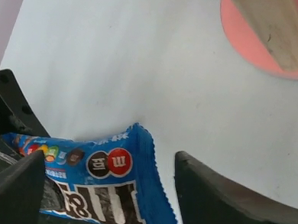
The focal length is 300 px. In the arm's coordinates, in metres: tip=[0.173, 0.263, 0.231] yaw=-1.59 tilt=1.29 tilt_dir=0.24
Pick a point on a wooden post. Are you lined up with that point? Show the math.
Wooden post: at (279, 26)
Going straight down, the gripper lands at: (108, 157)
Offset right in the picture ≈ 0.069 m
Offset up in the picture ≈ 0.092 m
Picture right, in the arm's axes = (cos(yaw), sin(yaw)) = (cos(-1.59), sin(-1.59)) = (-0.019, -1.000)
Picture up, in the arm's axes = (-sin(yaw), cos(yaw)) = (1.000, -0.019)
Move = offset right · picture right + offset up · picture up = 0.069 · (-0.019, -1.000) + 0.092 · (1.000, -0.019) = (0.091, -0.071) m
Target = tip + move = (0.173, 0.263) + (0.091, -0.071) = (0.264, 0.192) m
Length of the move = √(0.091² + (-0.071)²) = 0.115 m
Lined up (within 0.02 m)? 0.115 ≥ 0.02, so no
